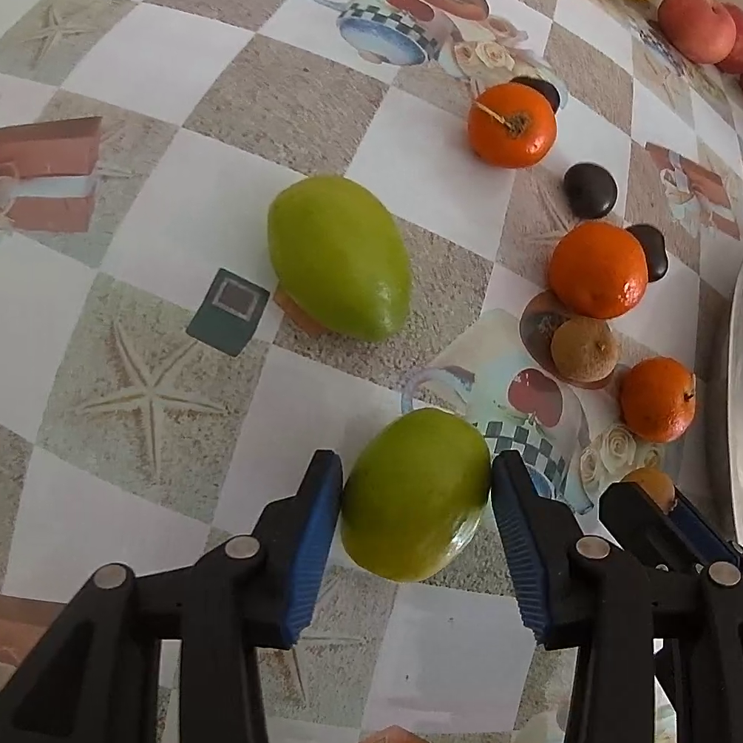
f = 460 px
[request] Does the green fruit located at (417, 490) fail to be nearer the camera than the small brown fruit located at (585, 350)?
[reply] No.
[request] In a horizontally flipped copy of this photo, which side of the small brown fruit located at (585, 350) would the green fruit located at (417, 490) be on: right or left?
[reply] Right.
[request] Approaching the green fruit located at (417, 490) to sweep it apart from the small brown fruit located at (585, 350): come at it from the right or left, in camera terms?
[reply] Right.
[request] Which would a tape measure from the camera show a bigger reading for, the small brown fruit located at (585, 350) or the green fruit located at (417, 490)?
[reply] The small brown fruit.
